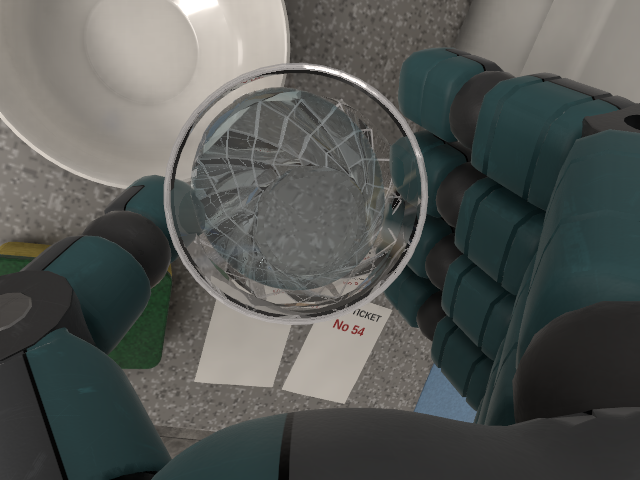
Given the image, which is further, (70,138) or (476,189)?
(70,138)

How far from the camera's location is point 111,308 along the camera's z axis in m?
0.12

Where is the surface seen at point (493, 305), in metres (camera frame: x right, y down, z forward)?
(0.052, 0.020, 0.133)

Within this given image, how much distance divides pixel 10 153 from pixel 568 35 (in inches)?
11.71

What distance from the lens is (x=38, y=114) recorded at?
0.21m

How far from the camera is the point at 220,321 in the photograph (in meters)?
0.31

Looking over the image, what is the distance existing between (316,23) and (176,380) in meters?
0.26

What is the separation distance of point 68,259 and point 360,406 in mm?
310

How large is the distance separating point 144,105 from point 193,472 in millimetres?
255

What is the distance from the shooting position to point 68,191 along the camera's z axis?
260 millimetres

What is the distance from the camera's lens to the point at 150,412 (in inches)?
12.50

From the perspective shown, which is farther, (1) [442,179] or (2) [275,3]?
(2) [275,3]

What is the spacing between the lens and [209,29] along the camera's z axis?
0.25 metres

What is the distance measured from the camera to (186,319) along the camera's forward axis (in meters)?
0.31

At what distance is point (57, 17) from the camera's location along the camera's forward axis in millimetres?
224

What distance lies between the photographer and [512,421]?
7.5cm

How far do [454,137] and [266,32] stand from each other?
0.14m

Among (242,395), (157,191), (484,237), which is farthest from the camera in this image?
(242,395)

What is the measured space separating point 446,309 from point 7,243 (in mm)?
242

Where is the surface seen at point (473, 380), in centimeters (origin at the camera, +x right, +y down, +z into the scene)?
(5.2, 4.8, 15.2)

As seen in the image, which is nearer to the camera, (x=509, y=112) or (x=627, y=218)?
(x=627, y=218)

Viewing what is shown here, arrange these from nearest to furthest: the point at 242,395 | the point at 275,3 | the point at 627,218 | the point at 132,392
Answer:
the point at 627,218
the point at 132,392
the point at 275,3
the point at 242,395

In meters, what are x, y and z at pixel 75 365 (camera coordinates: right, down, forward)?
(-0.052, 0.027, 0.095)
